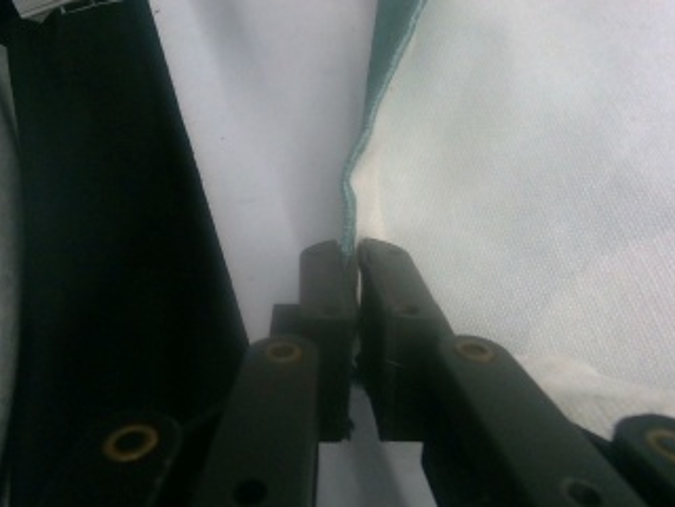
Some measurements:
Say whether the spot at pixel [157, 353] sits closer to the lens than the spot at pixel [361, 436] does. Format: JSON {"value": false}
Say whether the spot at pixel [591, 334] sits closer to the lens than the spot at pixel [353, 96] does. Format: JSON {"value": true}
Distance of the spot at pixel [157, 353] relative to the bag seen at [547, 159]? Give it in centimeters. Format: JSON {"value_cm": 13.3}
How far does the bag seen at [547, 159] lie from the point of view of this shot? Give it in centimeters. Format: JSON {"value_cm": 13.8}
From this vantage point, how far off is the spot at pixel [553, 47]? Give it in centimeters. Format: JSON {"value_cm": 14.9}
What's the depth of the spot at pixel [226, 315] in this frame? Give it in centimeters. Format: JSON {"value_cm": 14.2}
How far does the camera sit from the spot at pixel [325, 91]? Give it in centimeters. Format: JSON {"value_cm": 15.2}
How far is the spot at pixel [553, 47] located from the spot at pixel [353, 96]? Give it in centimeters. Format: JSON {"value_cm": 6.5}
